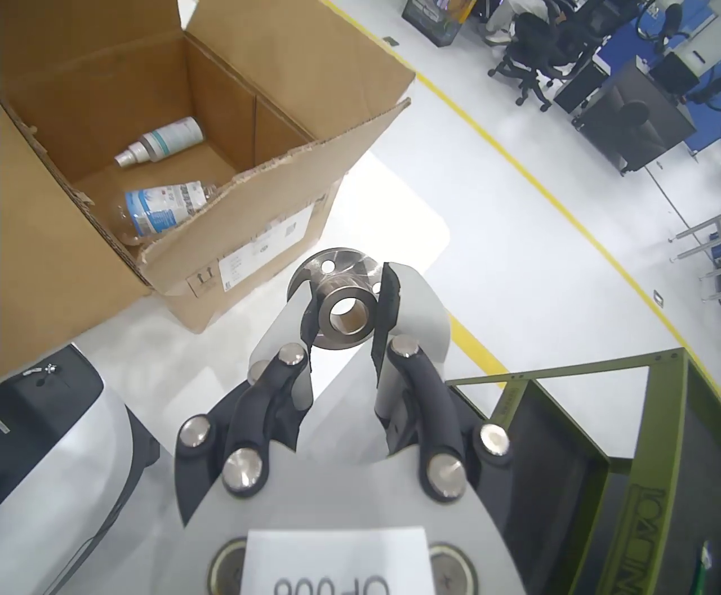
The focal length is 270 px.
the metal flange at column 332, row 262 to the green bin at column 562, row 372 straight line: 71 cm
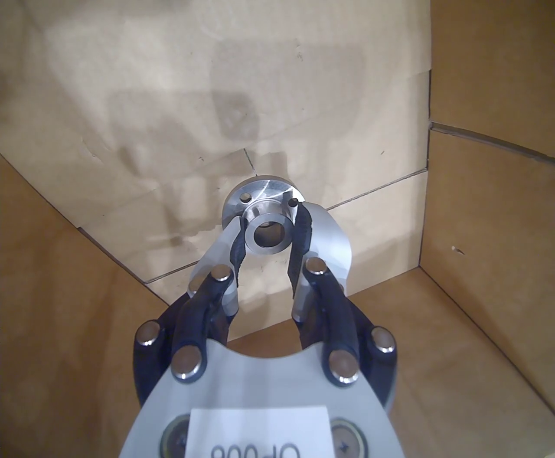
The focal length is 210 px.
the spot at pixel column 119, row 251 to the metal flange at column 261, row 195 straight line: 10 cm
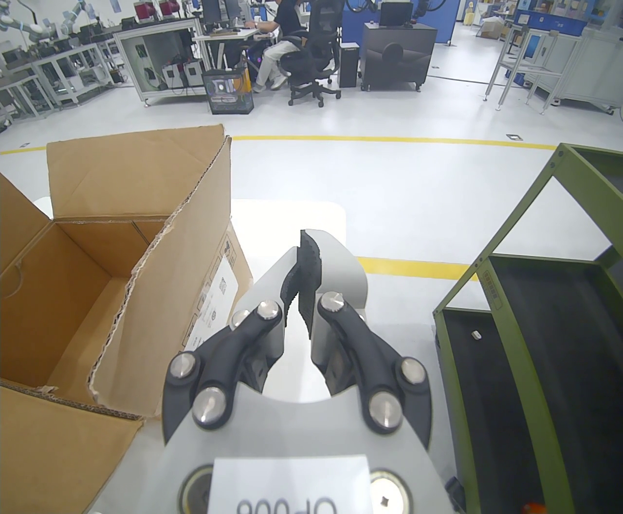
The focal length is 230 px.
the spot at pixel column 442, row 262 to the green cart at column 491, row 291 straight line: 64 cm
